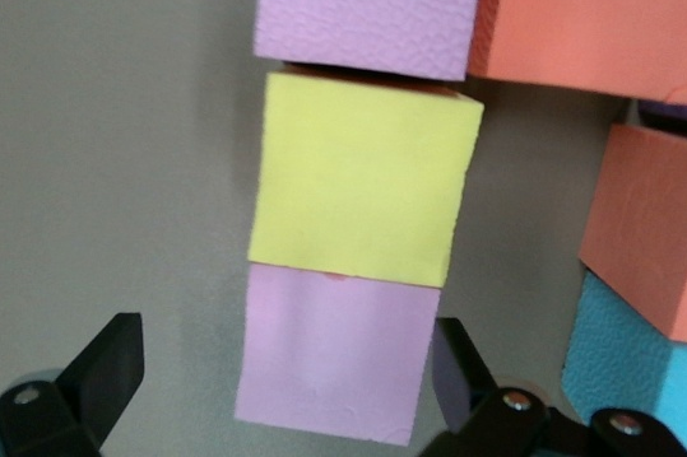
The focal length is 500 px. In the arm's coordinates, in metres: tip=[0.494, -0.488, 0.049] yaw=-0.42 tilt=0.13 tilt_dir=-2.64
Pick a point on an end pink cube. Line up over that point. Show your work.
End pink cube: at (335, 357)
Going straight down, the gripper lands at: (289, 343)
Gap right in the image ≈ 0.016 m
Gap up in the image ≈ -0.003 m
Image right, in the arm's axes = (cos(yaw), sin(yaw)) = (cos(-0.42), sin(-0.42)) = (0.913, -0.408)
Image up, in the arm's axes = (-sin(yaw), cos(yaw)) = (0.408, 0.913)
Move = gap right · image right + gap up · image up = 0.016 · (0.913, -0.408) + (-0.003) · (0.408, 0.913) = (0.013, -0.009) m
New position = tip + move = (0.494, -0.488) + (0.013, -0.009) = (0.507, -0.497) m
Distance to move = √(0.013² + (-0.009)²) = 0.016 m
Lined up before moving (within 0.02 m)? 0.016 < 0.02, so yes
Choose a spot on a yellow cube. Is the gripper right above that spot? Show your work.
Yellow cube: at (361, 177)
Going straight down, the gripper lands at: (289, 343)
Gap right in the image ≈ 0.024 m
Gap up in the image ≈ 0.058 m
Image right, in the arm's axes = (cos(yaw), sin(yaw)) = (cos(-0.42), sin(-0.42)) = (0.913, -0.408)
Image up, in the arm's axes = (-sin(yaw), cos(yaw)) = (0.408, 0.913)
Move = gap right · image right + gap up · image up = 0.024 · (0.913, -0.408) + 0.058 · (0.408, 0.913) = (0.046, 0.043) m
New position = tip + move = (0.494, -0.488) + (0.046, 0.043) = (0.540, -0.445) m
Distance to move = √(0.046² + 0.043²) = 0.063 m
Lined up (within 0.02 m)? 0.063 ≥ 0.02, so no
